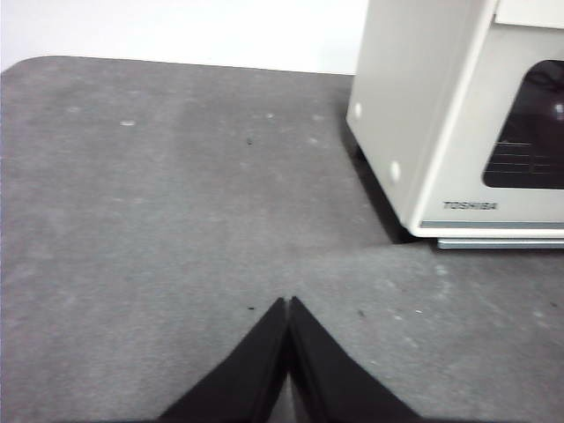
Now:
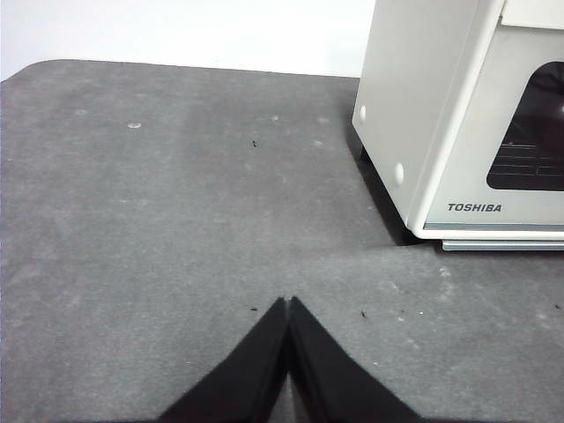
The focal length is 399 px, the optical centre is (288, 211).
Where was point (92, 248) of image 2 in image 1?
[87, 248]
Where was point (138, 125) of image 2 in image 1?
[132, 123]
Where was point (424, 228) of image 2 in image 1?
[420, 226]
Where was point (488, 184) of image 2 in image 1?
[483, 183]
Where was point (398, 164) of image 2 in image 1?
[394, 162]
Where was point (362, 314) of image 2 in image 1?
[360, 312]
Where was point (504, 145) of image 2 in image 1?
[499, 143]
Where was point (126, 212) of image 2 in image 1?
[121, 211]
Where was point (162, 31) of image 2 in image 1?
[155, 27]
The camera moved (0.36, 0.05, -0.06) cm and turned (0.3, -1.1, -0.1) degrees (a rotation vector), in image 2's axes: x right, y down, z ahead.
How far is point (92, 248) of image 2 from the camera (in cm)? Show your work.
Match in image 1: (87, 248)
Lens distortion: small
With the camera's turn undone = (87, 248) rotated by (-0.3, 1.1, 0.1) degrees = (96, 249)
Shift in x = 96 - 92 = 4 px, too small to triangulate
Estimated depth ≈ 30.3 cm
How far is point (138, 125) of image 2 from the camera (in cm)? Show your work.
Match in image 1: (132, 123)
Lens distortion: small
With the camera's turn undone = (132, 123) rotated by (-0.3, 1.1, 0.1) degrees = (141, 126)
Shift in x = 141 - 138 = 3 px, too small to triangulate
Estimated depth ≈ 48.3 cm
